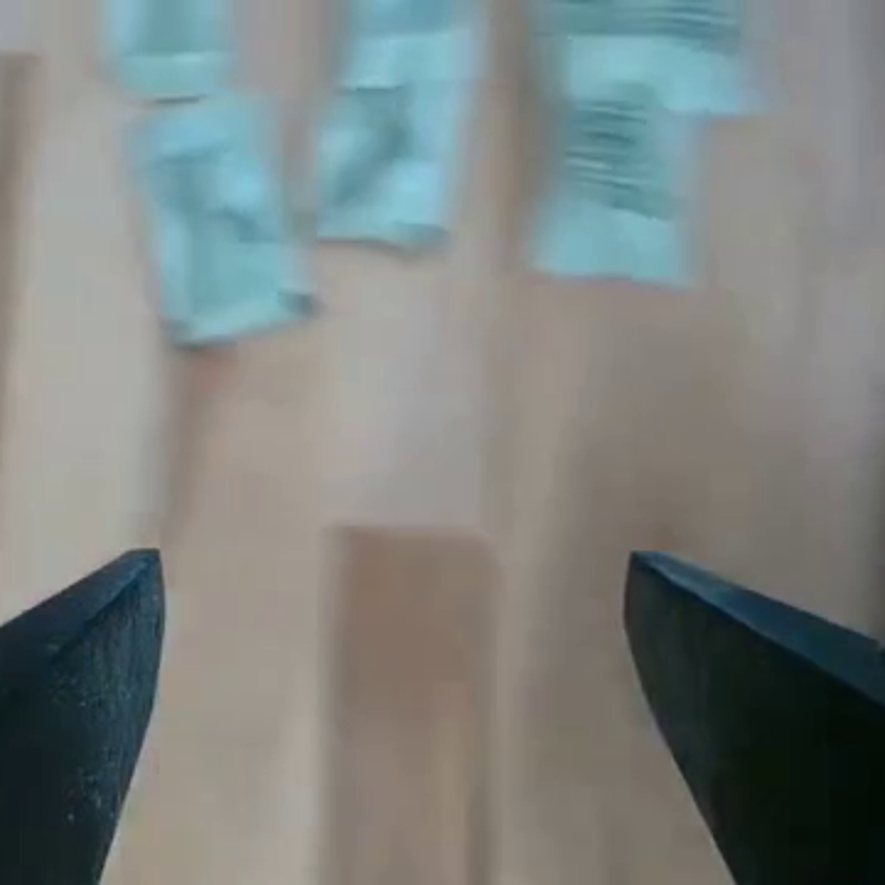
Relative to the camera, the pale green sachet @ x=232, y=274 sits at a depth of 20.5 cm.
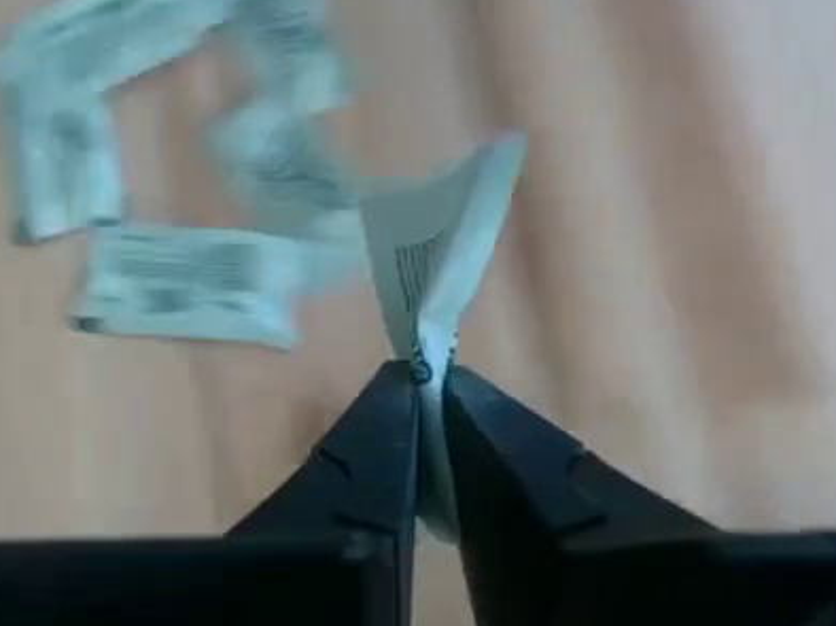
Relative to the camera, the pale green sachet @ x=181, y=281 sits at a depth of 19.3 cm.
